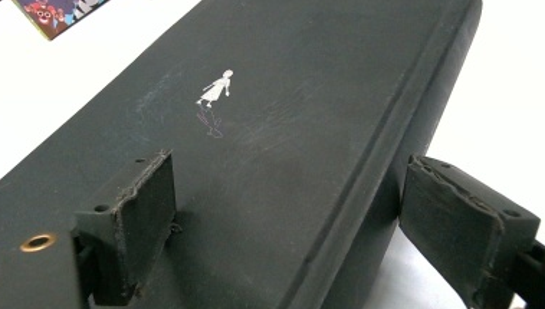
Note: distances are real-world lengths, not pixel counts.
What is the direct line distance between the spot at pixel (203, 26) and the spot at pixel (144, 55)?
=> 3.7 cm
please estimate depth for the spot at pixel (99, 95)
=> 16.0 cm
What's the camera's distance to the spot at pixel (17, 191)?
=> 12.0 cm
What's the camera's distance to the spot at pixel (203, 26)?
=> 17.8 cm
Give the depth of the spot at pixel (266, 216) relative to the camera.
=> 8.4 cm
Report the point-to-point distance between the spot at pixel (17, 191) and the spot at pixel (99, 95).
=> 6.2 cm
